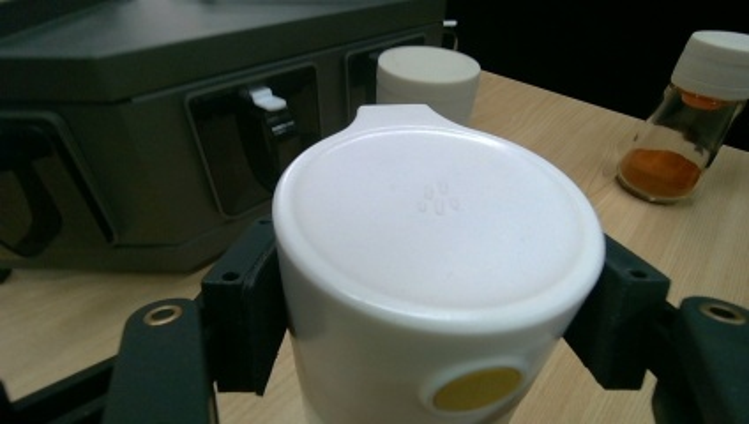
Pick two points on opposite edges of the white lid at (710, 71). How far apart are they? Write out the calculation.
Real size ≈ 5.1 cm
Opposite edges: (710, 30), (710, 96)
Size in pixels = 96 − 30 = 66 px
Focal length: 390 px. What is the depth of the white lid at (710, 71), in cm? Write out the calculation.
Depth = focal length × real size / size in pixels = 390 × 5.1 / 66 = 30.1 cm
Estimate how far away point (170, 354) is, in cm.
5.7
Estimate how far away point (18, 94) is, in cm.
16.9
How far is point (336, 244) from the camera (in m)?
0.062
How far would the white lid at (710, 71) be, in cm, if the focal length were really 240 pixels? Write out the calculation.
Depth = focal length × real size / size in pixels = 240 × 5.1 / 66 = 18.5 cm
